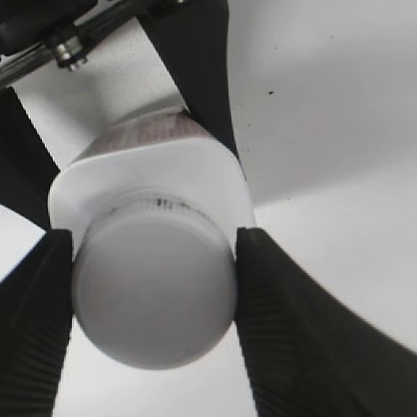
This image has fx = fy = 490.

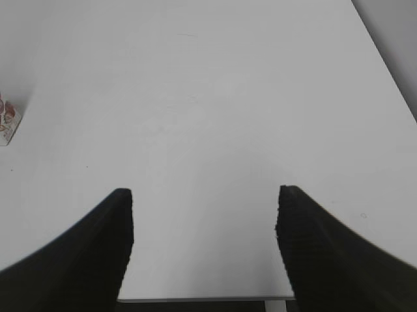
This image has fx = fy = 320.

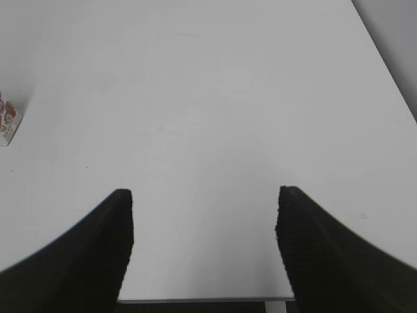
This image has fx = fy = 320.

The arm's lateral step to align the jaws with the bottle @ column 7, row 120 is 25.5cm left.
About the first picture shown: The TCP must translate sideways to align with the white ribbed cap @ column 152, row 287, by 0.1cm left.
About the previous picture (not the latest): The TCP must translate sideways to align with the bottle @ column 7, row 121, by 25.5cm left.
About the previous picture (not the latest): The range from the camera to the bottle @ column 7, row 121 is 42.2cm.
